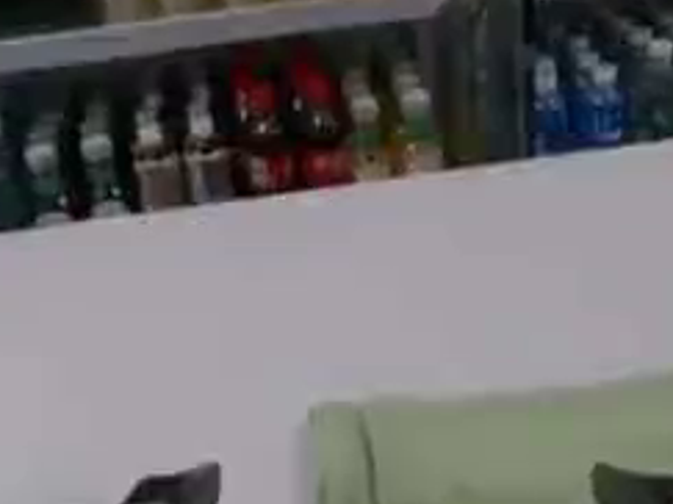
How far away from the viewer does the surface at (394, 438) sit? Roughly 32.7 centimetres.
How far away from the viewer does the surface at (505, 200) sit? Roughly 47.8 centimetres.
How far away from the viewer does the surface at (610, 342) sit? Roughly 36.2 centimetres.
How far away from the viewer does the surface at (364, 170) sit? Roughly 126.5 centimetres.
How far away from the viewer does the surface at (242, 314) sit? Roughly 40.8 centimetres.
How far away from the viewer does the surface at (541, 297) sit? Roughly 39.5 centimetres.
